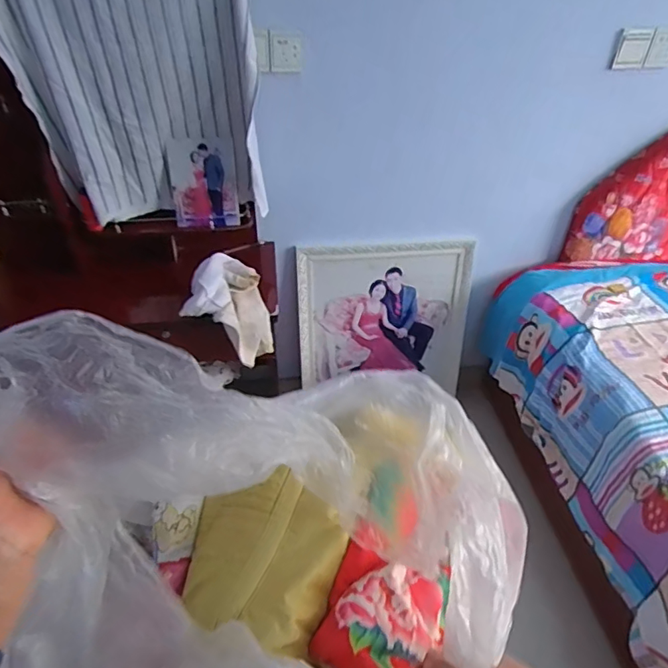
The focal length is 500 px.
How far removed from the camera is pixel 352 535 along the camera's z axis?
449 mm

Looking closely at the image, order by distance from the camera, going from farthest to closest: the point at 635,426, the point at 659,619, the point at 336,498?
the point at 635,426 > the point at 659,619 > the point at 336,498

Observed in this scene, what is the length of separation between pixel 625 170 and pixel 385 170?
0.703 m

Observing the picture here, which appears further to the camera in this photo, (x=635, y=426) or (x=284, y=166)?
(x=284, y=166)

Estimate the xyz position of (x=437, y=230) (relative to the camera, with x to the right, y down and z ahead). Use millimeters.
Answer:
(349, -345, 1742)

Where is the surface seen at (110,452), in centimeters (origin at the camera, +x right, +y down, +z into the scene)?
(-14.6, 7.8, 31.7)

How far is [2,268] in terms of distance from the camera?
148.6 centimetres

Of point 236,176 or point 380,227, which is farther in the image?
point 380,227

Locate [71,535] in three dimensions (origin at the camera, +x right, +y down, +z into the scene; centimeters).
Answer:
(-17.7, 13.6, 32.4)

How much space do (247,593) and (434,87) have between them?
4.954 feet

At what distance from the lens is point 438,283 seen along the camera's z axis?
5.656 ft

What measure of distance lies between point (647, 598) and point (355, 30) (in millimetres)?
1522

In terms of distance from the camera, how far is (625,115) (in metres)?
1.464

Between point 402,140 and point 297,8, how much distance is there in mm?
483

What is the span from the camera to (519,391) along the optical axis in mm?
1632

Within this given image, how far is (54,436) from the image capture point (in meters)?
0.300

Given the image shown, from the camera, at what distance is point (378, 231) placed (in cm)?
171.9

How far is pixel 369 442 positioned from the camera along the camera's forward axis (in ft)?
1.525

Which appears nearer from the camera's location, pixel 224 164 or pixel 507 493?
pixel 507 493

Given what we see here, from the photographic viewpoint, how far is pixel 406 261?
168.0 cm

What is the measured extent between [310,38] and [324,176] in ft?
1.177

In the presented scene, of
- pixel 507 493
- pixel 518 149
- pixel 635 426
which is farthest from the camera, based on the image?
pixel 518 149

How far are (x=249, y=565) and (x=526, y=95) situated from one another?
5.098 feet
